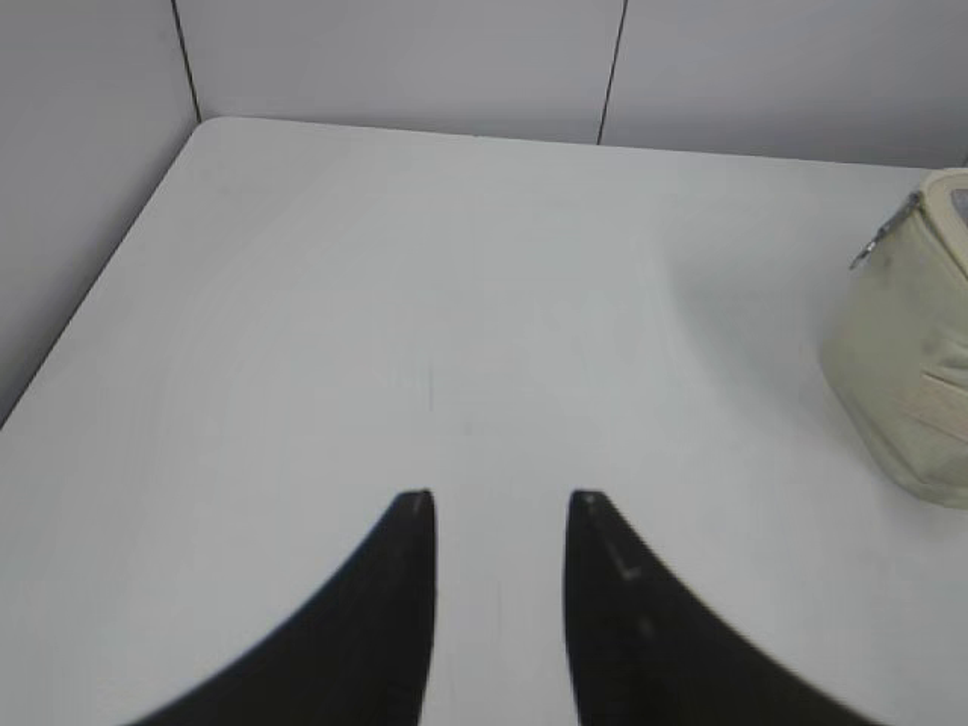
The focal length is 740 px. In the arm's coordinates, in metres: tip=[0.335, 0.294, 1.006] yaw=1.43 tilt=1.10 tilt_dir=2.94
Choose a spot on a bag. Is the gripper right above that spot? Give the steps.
Bag: at (908, 377)
Where the gripper would land: below the image
Error right in the image ~ 0.245 m
Error up in the image ~ 0.205 m
Image right, in the arm's axes = (cos(yaw), sin(yaw)) = (cos(1.43), sin(1.43)) = (0.140, 0.990)
Image up, in the arm's axes = (-sin(yaw), cos(yaw)) = (-0.990, 0.140)
Move = error right * image right + error up * image up = 0.245 * (0.140, 0.990) + 0.205 * (-0.990, 0.140) = (-0.169, 0.271) m
New position = tip + move = (0.335, 0.294) + (-0.169, 0.271) = (0.166, 0.565) m
Distance to move = sqrt((-0.169)**2 + 0.271**2) = 0.319 m
Lined up (within 0.02 m)? 0.319 >= 0.02, so no
